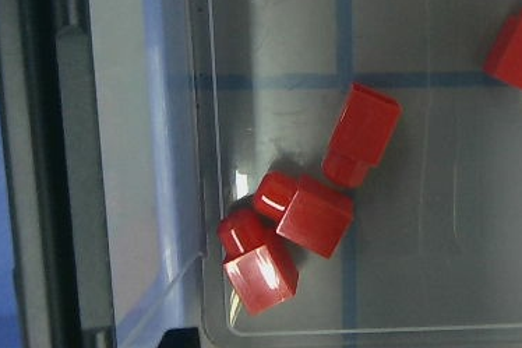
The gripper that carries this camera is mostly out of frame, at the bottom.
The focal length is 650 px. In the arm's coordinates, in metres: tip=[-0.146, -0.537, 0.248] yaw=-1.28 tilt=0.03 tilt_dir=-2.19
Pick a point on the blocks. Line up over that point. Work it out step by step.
Blocks: at (316, 217)
Where the gripper would land: (360, 150)
Error right in the image ≈ -0.027 m
Error up in the image ≈ -0.040 m
Image right, in the arm's axes = (cos(yaw), sin(yaw)) = (cos(-1.28), sin(-1.28)) = (0.287, -0.958)
Image up, in the arm's axes = (-sin(yaw), cos(yaw)) = (0.958, 0.287)
Move = error right × image right + error up × image up = -0.027 × (0.287, -0.958) + (-0.040) × (0.958, 0.287) = (-0.046, 0.014) m
Target = tip + move = (-0.146, -0.537) + (-0.046, 0.014) = (-0.192, -0.523) m
Length of the move = √((-0.046)² + 0.014²) = 0.048 m
Lined up before moving (within 0.02 m)? 0.048 ≥ 0.02, so no
